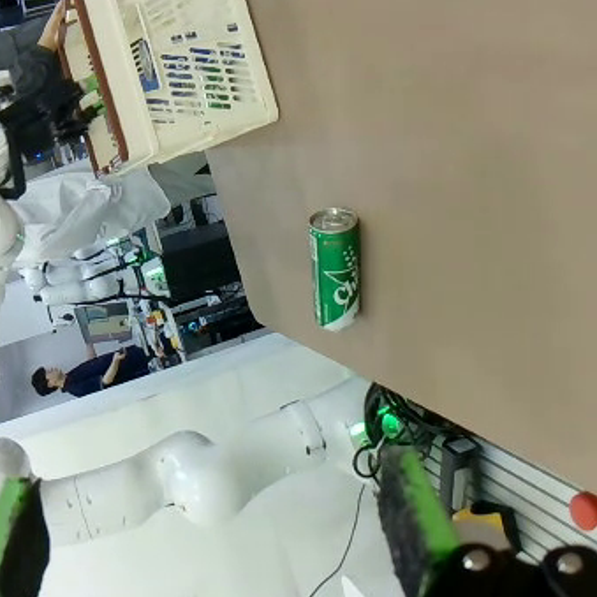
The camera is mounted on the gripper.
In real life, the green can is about 13.7 cm long.
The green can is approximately 5.2 cm in width.
